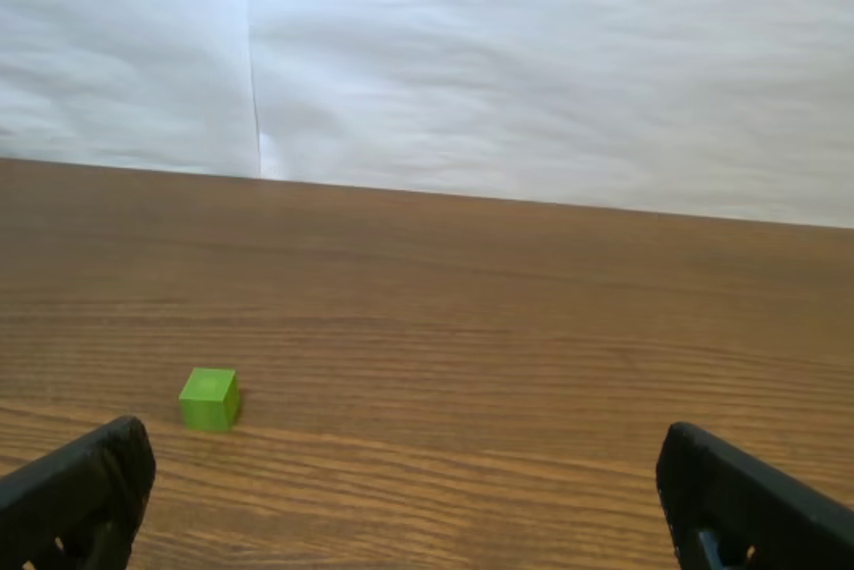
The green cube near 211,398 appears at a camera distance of 30.4 cm.
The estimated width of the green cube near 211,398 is 3.5 cm.
